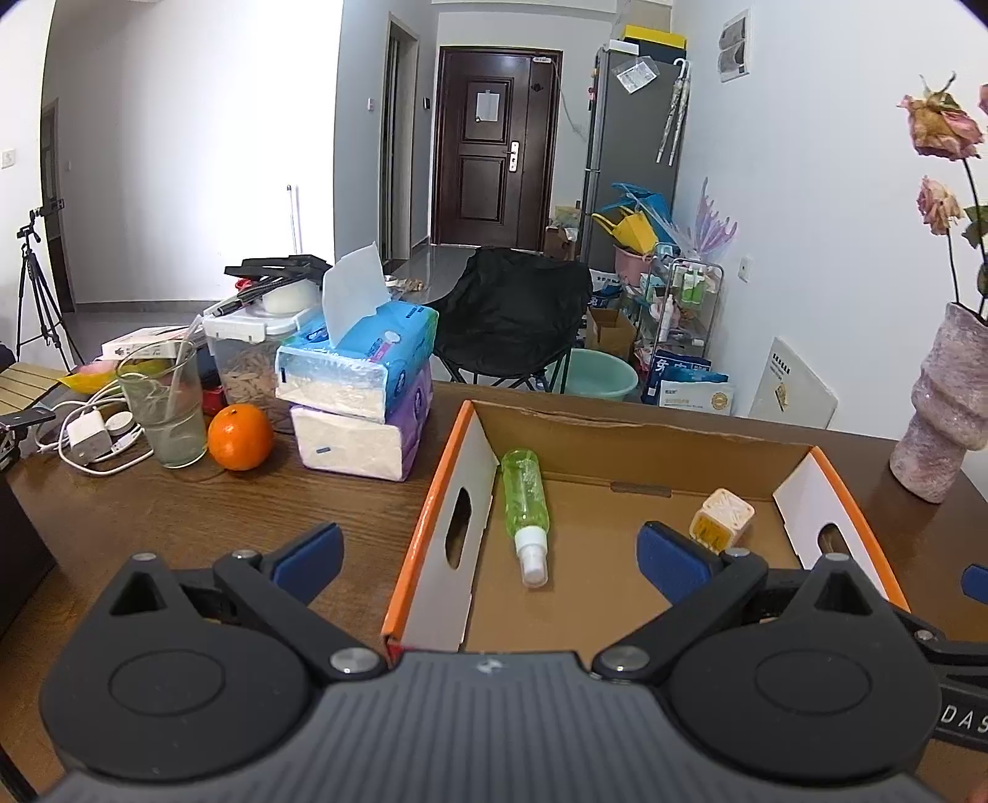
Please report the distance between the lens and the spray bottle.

13.4 inches.

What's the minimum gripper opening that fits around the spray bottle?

1.2 inches.

